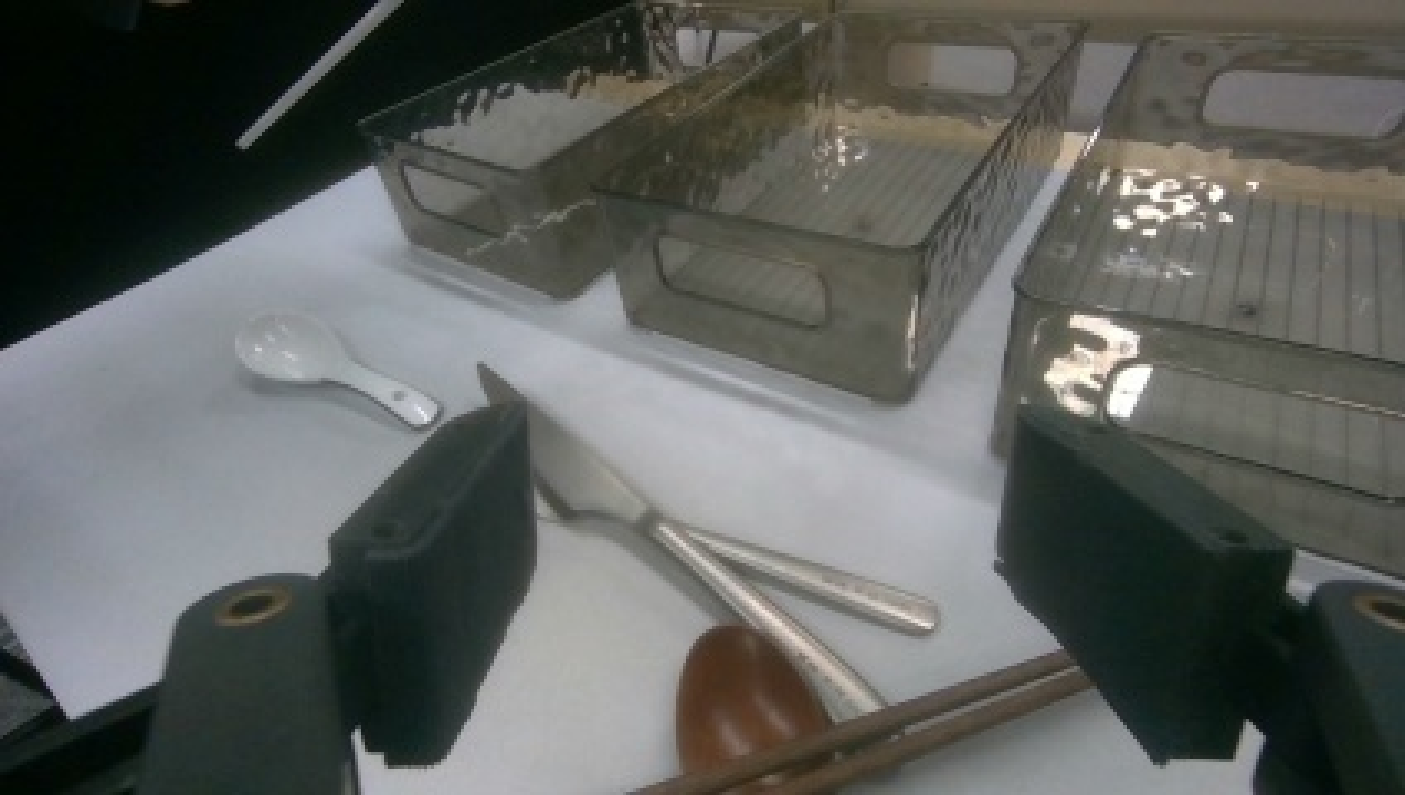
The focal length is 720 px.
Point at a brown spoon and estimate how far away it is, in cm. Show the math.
Location: (747, 703)
Edges: (716, 627), (757, 750)
Apparent size = sqrt((757 - 716)^2 + (750 - 627)^2) = 130 px
Real size: about 3.5 cm
Distance = focal length * real size / apparent size = 720 * 3.5 / 130 = 19.4 cm
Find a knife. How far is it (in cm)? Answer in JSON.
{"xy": [581, 488], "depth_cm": 27.5}
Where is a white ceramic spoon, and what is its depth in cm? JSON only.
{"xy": [289, 349], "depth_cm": 36.6}
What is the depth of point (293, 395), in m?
0.363
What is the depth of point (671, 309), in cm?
34.3
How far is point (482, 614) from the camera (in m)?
0.078
